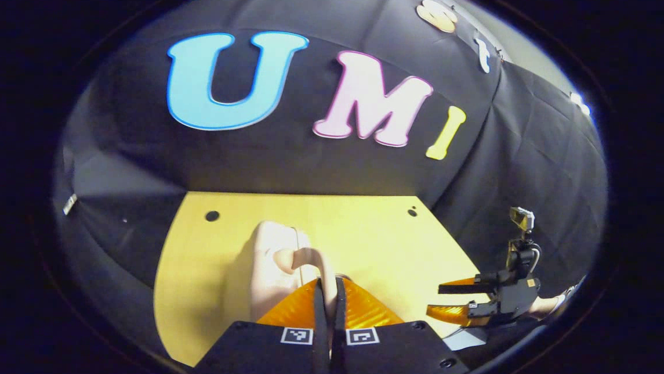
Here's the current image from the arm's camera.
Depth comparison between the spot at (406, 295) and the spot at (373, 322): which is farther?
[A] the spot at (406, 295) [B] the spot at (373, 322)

[A] the spot at (406, 295)

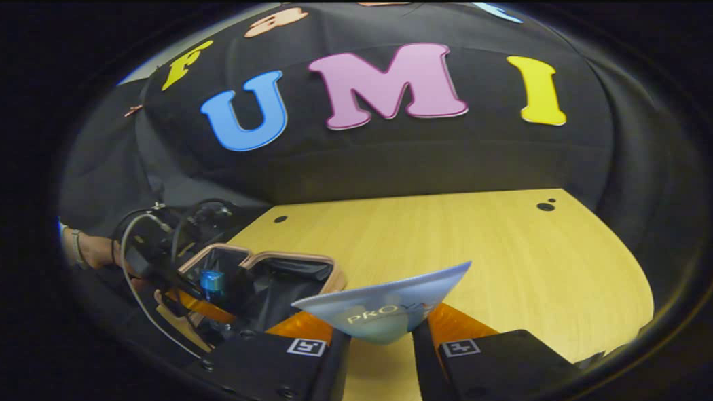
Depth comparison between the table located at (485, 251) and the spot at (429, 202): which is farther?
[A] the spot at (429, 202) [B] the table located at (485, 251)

[A] the spot at (429, 202)

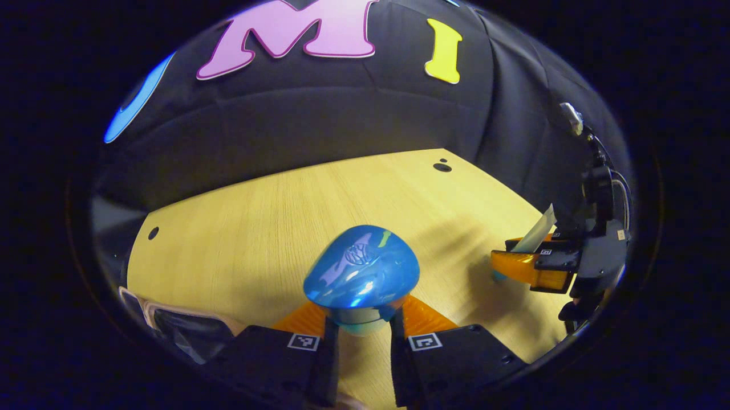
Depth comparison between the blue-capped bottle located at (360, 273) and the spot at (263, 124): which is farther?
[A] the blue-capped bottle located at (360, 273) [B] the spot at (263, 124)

[B] the spot at (263, 124)

